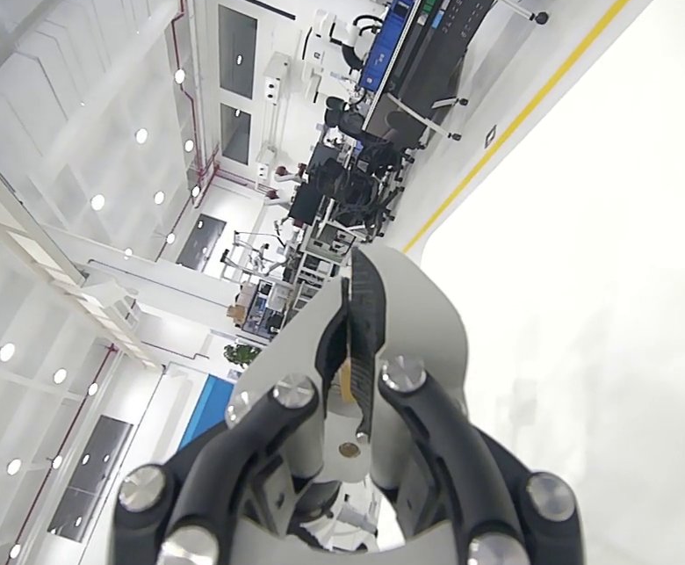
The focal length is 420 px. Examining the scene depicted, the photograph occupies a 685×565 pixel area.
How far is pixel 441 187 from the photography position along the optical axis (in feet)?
11.108

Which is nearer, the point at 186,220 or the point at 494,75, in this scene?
the point at 494,75

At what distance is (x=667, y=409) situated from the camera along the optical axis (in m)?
0.225

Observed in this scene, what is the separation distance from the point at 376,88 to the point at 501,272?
10.351ft

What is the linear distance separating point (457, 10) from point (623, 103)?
9.312 ft

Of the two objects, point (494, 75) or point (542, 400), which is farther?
point (494, 75)

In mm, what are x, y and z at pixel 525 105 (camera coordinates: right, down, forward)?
(1015, -983, 2280)

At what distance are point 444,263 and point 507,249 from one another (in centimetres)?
15.8

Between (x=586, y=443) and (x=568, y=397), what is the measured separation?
3.5cm

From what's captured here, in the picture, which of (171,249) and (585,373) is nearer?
(585,373)

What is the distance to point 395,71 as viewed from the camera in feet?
10.423

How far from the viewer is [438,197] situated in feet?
11.182

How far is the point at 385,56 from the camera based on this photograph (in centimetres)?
297.2

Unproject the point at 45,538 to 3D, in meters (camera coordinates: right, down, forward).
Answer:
(-4.051, 3.508, 5.376)

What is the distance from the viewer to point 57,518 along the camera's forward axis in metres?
5.478

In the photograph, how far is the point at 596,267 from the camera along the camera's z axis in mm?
311

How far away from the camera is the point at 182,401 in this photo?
246.96 inches

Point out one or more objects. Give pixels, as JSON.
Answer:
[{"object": "thin key", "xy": [347, 384]}]
